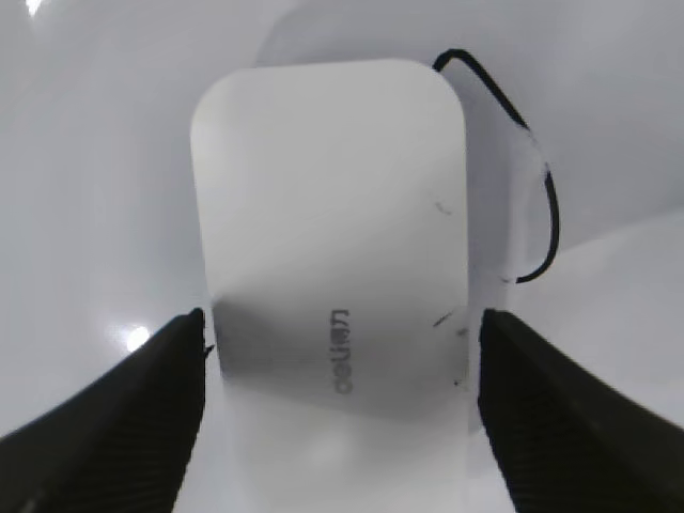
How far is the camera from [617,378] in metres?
0.165

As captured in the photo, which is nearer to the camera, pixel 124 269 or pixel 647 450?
pixel 647 450

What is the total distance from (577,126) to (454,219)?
0.060m

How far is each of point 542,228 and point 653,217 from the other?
1.19 inches

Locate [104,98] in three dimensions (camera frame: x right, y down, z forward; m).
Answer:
(-0.070, -0.040, 0.153)

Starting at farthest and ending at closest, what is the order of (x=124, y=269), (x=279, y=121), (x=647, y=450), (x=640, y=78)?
(x=124, y=269) > (x=640, y=78) > (x=279, y=121) > (x=647, y=450)

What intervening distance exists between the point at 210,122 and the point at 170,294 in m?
0.078

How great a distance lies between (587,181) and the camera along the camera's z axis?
0.148 m

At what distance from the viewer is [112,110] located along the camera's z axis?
0.154 metres

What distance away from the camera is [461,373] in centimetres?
11.8

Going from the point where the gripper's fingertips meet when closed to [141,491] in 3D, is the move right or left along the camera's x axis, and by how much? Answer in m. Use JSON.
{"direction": "left", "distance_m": 0.032}

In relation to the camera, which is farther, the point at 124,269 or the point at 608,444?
the point at 124,269

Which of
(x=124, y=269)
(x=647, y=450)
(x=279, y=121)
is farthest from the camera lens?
(x=124, y=269)

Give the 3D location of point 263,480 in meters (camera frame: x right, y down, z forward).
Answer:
(-0.019, 0.058, 0.126)

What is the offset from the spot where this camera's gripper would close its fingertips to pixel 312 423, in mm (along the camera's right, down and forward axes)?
(-6, 18, 1)

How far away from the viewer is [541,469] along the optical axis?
89 millimetres

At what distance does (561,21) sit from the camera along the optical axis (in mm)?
137

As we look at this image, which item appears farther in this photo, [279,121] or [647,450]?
[279,121]

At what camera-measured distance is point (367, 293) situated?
114 mm

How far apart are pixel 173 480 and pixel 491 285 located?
0.102 metres

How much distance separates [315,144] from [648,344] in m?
0.123

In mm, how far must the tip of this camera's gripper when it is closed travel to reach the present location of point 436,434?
30

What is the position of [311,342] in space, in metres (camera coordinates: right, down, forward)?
(-0.007, 0.024, 0.117)

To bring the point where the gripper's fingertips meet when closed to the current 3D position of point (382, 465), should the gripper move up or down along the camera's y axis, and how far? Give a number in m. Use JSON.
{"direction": "down", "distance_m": 0.028}

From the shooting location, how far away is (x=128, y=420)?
0.082 metres

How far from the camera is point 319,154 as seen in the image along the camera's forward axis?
110mm

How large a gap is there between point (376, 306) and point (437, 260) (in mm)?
17
